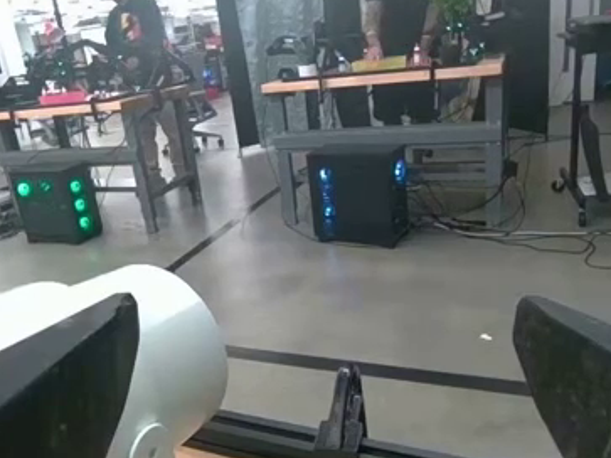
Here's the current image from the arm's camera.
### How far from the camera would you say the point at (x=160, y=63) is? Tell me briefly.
It's 10.8 ft away.

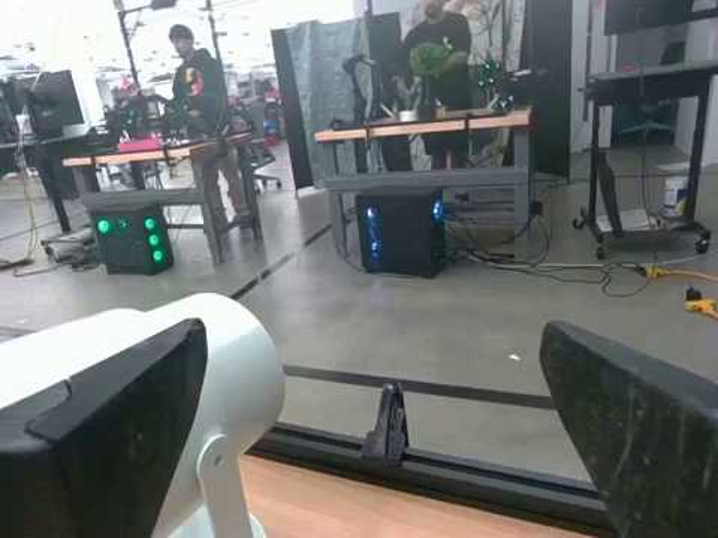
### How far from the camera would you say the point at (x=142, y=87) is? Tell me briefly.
It's 12.1 ft away.

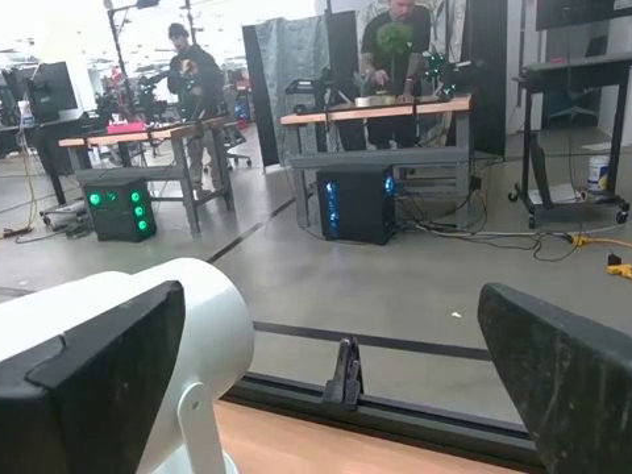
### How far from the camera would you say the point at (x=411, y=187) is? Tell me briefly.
It's 9.8 ft away.

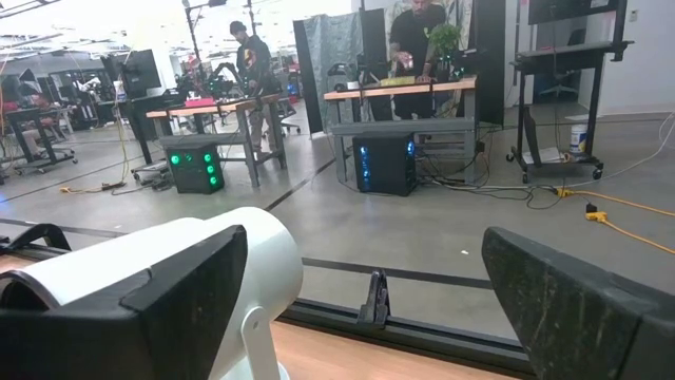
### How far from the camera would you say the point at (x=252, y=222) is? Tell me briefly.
It's 0.8 ft away.

